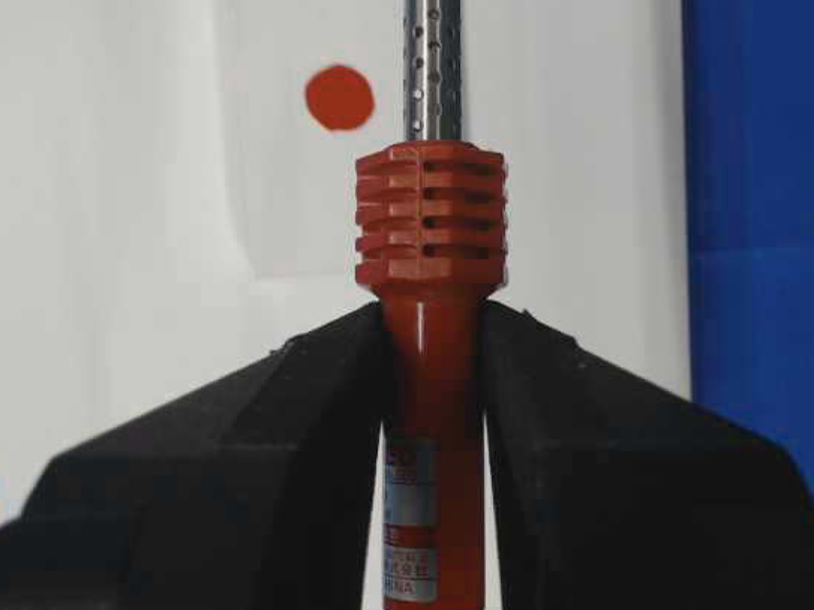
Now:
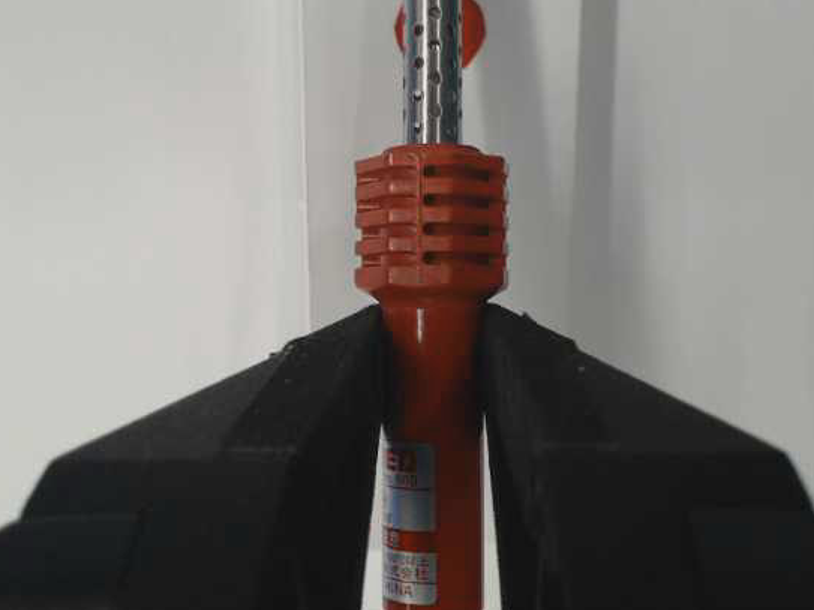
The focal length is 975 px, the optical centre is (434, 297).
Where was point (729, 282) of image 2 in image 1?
[564, 88]
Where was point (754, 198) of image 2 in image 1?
[578, 23]
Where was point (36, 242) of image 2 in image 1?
[37, 55]
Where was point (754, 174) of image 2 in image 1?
[576, 5]
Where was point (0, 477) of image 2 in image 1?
[10, 241]
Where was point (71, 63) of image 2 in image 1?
out of view
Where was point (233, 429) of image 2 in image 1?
on the gripper
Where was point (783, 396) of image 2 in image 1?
[614, 180]
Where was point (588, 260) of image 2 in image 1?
hidden
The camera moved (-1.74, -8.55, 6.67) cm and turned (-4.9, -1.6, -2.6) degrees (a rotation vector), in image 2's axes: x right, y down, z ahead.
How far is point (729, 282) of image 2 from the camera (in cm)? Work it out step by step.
Match in image 1: (564, 88)
Lens distortion: small
Without the rotation = (564, 88) rotated by (4.9, 1.6, 2.6) degrees = (607, 5)
Parallax in y = 5 - 282 = -277 px
Pixels from centre = 5 - 297 = -292 px
Depth = (focal length * move down - pixels from centre * move ahead) / parallax = (975 * (-8.55) - (-292) * 6.67) / (-277) = (-8336.25 - (-1947.64)) / (-277) = -6388.61 / (-277) = 23.1 cm
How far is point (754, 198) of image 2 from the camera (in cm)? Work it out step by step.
Match in image 1: (578, 23)
Lens distortion: small
Without the rotation = (578, 23) rotated by (4.9, 1.6, 2.6) degrees = (625, -63)
Parallax in y = -63 - 198 = -261 px
Pixels from centre = -63 - 297 = -360 px
Depth = (focal length * move down - pixels from centre * move ahead) / parallax = (975 * (-8.55) - (-360) * 6.67) / (-261) = (-8336.25 - (-2401.2)) / (-261) = -5935.05 / (-261) = 22.7 cm
